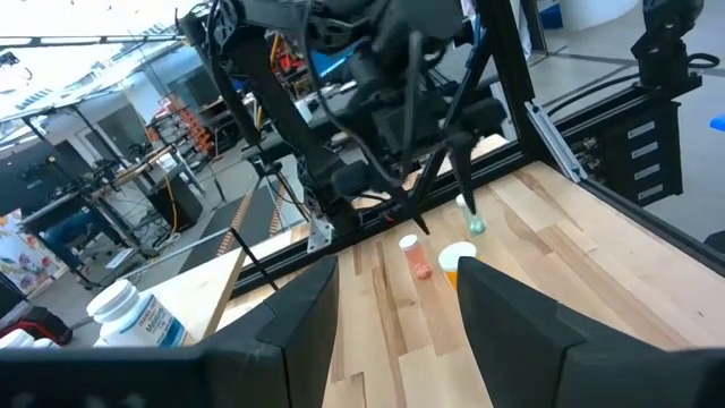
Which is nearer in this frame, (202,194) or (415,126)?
(415,126)

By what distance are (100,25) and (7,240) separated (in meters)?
2.555

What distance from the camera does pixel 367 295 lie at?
0.536 m

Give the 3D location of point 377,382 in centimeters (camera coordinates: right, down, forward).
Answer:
(1.3, 19.3, 40.4)

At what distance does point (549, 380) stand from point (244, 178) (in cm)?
462.8

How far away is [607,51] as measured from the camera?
10.001 ft

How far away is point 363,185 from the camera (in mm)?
379

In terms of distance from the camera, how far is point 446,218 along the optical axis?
607 mm

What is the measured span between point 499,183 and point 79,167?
4.199 meters

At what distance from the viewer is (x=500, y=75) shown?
0.569 meters

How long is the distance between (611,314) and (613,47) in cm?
361.6

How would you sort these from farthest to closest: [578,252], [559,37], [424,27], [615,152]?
1. [559,37]
2. [615,152]
3. [578,252]
4. [424,27]

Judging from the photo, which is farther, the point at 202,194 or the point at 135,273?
the point at 202,194

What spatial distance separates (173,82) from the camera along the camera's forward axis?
450.7 cm

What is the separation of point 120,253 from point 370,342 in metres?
4.127

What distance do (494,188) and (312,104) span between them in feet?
2.285

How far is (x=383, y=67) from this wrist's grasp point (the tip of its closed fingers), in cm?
29.7

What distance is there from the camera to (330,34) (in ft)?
1.185

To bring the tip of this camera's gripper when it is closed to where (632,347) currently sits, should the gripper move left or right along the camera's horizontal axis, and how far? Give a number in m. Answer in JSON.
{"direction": "right", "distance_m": 0.031}

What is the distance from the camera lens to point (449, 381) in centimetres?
36.7

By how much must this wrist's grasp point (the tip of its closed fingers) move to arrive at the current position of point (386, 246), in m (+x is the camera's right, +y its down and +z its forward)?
(0.025, 0.047, 0.510)

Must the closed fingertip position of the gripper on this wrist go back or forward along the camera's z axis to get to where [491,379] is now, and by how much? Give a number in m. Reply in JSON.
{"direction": "back", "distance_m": 0.025}

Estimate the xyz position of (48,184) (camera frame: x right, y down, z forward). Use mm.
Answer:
(-2954, -216, 3374)

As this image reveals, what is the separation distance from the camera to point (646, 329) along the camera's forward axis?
32.2 centimetres

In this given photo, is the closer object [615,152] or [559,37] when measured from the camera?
[615,152]

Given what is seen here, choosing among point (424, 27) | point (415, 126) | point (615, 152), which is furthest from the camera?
point (615, 152)

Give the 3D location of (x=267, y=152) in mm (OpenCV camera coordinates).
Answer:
(-297, -167, 1113)
